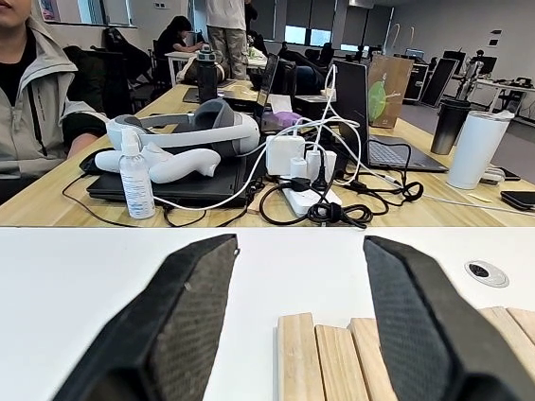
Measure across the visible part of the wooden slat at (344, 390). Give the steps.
Real span: about 3.4 cm
Edges: (325, 393), (365, 387)
Span in pixels = sqrt((365 - 325)^2 + (393 - 387)^2) = 40 px
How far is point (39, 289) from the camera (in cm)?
30.9
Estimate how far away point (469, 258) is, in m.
0.451
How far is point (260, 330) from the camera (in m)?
0.295
